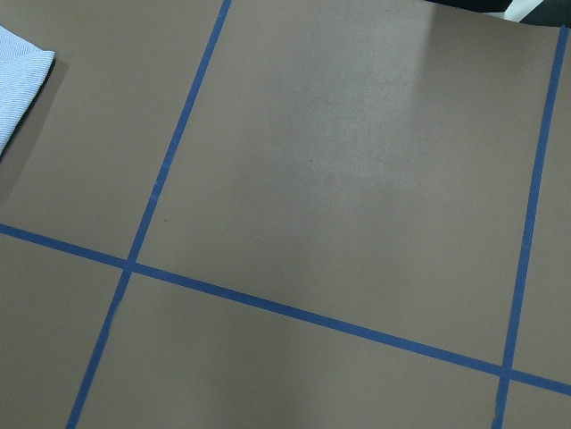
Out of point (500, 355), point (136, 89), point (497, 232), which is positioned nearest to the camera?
point (500, 355)

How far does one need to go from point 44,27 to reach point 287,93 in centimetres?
31.5

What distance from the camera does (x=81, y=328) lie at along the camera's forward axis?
425 mm

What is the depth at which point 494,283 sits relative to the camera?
42.8cm

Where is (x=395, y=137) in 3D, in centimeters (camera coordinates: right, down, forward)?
(12.3, -8.6, 46.6)

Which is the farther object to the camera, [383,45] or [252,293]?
[383,45]

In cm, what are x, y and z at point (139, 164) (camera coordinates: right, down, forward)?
(-16.5, -5.4, 46.4)

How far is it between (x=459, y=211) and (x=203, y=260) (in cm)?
28.0

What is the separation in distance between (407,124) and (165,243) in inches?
11.80

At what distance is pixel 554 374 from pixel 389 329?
16.8cm

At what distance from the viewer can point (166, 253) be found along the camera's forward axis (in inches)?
17.37

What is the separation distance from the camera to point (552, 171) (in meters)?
0.454

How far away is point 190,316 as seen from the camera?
426mm

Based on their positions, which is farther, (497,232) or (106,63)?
(106,63)

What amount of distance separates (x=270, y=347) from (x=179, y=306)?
0.339 ft

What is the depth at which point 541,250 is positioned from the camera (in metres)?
0.435

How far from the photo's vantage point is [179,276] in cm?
43.6

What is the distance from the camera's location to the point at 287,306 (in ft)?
1.401

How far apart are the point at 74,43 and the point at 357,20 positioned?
345 mm

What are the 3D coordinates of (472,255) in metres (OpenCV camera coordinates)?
(0.196, 0.044, 0.435)

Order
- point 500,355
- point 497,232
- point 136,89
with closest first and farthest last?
point 500,355 < point 497,232 < point 136,89

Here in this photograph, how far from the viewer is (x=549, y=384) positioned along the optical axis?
0.406 metres

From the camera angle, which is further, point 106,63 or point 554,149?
point 106,63
